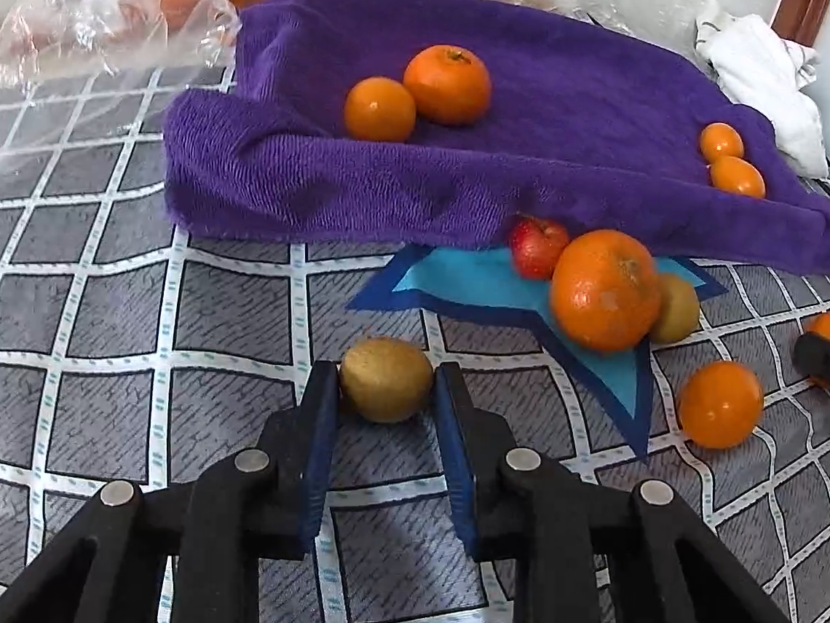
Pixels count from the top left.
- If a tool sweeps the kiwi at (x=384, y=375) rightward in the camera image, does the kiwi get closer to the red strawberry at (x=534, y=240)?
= yes
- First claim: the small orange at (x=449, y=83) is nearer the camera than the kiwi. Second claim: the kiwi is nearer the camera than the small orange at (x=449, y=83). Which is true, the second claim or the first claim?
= the second claim
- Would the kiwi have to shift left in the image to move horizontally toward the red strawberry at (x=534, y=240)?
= no
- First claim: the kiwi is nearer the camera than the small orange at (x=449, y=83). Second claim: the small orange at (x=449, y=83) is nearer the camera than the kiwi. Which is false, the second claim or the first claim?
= the second claim
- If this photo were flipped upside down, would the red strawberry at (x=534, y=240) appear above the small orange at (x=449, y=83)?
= yes
